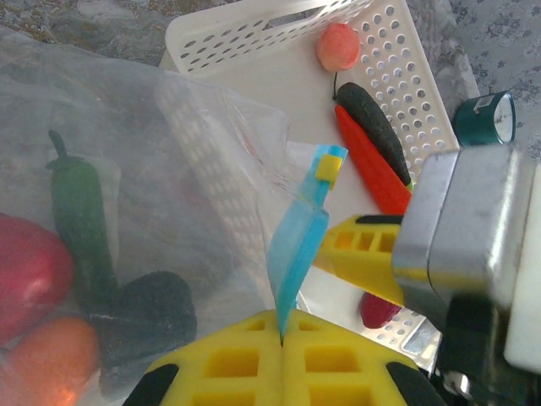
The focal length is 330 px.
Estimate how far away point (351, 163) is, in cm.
37.5
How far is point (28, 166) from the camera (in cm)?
21.7
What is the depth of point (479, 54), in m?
0.597
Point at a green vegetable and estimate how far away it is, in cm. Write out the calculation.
Position in the image: (76, 189)
Edges: (69, 156), (96, 310)
Size in pixels = √((96 - 69)² + (310 - 156)²) = 156 px
Real size ≈ 10.9 cm
Distance from the camera = focal length · real size / size in pixels = 330 · 10.9 / 156 = 23.1 cm
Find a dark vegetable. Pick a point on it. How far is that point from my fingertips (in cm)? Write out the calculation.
Where the fingertips would meet: pixel (279, 328), depth ≈ 9.3 cm
Dark vegetable: pixel (363, 109), depth ≈ 35.3 cm
Forward = object depth - fingertip depth = 35.3 - 9.3 = 26.0 cm
Right of the fingertips ≈ 9.4 cm
Down from the fingertips ≈ -13.5 cm
Distance = √(forward² + right² + down²) = √(26.0² + 9.4² + (-13.5)²) = 30.8 cm
